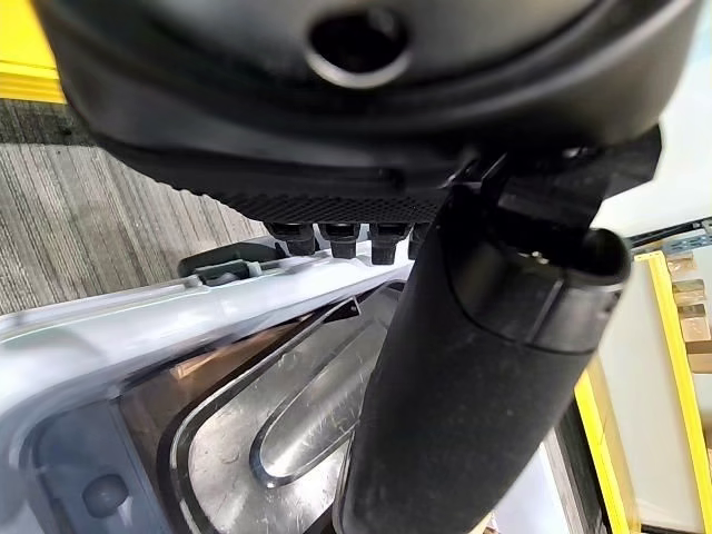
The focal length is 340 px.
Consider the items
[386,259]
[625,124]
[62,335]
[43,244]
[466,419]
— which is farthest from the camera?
[43,244]

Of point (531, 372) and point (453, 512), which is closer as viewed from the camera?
point (531, 372)

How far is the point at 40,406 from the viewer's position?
0.120 meters

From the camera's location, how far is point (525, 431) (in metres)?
0.074

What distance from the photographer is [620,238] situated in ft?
0.213

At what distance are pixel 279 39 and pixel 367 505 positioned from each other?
10.7 cm

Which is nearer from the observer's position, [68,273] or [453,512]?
[453,512]

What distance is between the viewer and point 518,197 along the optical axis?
0.203ft

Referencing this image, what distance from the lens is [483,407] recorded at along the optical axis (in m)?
0.073

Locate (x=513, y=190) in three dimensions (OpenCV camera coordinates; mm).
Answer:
(26, -17, 62)

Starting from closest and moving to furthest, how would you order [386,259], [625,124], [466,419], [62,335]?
1. [625,124]
2. [466,419]
3. [62,335]
4. [386,259]

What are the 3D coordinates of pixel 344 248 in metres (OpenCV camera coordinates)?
(-0.014, -0.016, 0.164)

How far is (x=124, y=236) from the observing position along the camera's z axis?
512 mm

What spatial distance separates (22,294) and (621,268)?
24.34 inches

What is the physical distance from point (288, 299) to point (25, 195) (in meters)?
0.505

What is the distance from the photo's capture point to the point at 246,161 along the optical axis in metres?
0.062

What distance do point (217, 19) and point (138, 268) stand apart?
0.591 metres

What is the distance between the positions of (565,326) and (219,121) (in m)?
0.068

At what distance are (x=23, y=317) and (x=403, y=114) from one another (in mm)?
143

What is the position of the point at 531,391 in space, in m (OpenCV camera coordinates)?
(0.032, 0.022, 0.069)

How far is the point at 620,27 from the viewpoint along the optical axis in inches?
1.58

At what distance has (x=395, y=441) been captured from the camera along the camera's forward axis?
0.279 feet
